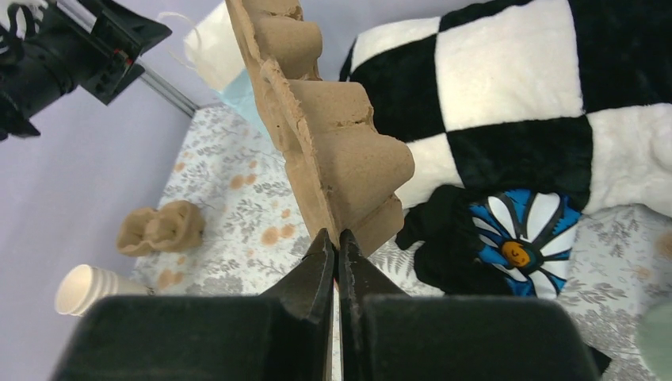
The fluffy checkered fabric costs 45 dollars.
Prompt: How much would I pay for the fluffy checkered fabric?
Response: 45 dollars

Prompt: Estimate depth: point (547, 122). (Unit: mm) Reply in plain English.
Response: Along the camera's viewing axis, point (547, 122) is 370 millimetres out.

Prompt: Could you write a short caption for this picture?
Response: A black gripper holds a brown molded-pulp piece above a table with a floral cover and assorted fabrics.

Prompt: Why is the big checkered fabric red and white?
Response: The checkered fabric is actually black and white.

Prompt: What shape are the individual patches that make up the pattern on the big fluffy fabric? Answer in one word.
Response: Square

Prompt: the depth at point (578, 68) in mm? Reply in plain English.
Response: From the lens, point (578, 68) is about 354 millimetres away.

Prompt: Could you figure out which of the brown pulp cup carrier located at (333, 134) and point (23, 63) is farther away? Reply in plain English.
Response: From the camera's viewpoint, the farther of the brown pulp cup carrier located at (333, 134) and point (23, 63) is point (23, 63).

